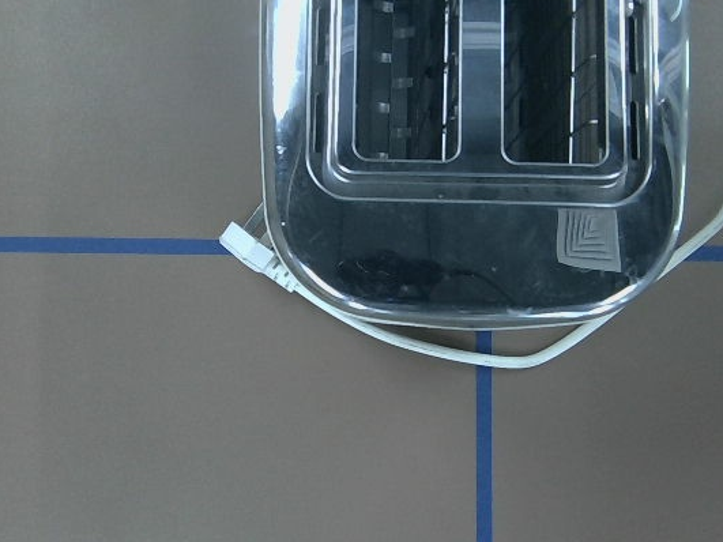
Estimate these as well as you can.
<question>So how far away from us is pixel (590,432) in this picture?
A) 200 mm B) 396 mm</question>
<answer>B</answer>
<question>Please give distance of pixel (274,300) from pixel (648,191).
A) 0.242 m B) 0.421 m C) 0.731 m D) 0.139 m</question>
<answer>A</answer>
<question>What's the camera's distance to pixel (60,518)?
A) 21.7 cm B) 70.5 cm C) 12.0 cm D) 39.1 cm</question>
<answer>D</answer>
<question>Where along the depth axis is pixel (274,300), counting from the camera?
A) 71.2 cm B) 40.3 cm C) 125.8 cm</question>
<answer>B</answer>
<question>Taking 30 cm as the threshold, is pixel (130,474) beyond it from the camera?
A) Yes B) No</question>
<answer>A</answer>
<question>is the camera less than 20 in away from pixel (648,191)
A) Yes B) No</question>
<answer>A</answer>
